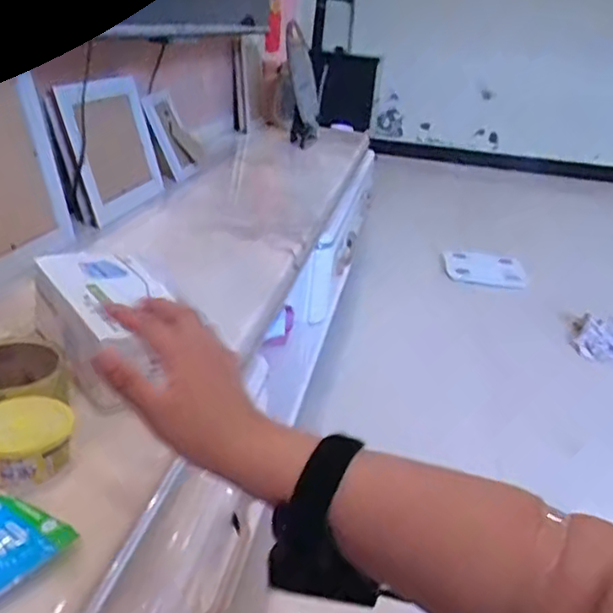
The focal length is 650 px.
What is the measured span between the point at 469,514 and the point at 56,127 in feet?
2.572

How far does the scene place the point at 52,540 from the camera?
39.0cm

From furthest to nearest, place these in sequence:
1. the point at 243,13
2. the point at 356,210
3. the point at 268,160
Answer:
1. the point at 356,210
2. the point at 268,160
3. the point at 243,13

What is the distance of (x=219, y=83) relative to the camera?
162.7 cm

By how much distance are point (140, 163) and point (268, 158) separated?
69.0 centimetres

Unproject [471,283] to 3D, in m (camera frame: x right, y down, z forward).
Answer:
(0.627, -0.088, 2.457)

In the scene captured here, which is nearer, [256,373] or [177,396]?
[177,396]

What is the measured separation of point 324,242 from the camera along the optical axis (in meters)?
1.461

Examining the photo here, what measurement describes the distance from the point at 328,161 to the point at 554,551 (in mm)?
1300

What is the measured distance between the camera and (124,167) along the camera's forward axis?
1.025 m

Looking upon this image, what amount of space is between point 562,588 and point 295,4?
227.4 centimetres

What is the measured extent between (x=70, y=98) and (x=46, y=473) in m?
0.608

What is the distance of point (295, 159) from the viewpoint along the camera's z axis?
5.372 feet

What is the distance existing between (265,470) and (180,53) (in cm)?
110.1

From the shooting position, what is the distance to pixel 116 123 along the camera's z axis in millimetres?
1010

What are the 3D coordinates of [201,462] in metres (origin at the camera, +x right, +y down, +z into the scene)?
(-0.061, 0.090, 0.374)

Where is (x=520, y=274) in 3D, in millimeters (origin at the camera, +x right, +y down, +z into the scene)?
(751, -111, 2269)

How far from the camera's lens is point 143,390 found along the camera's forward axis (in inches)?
14.92

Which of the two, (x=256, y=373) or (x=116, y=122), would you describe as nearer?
(x=256, y=373)

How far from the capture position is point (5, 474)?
0.437 metres

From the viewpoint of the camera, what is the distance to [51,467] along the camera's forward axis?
0.453 meters

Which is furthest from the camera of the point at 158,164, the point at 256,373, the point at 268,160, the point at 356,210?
the point at 356,210

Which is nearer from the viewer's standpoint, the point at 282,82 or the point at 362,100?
the point at 282,82
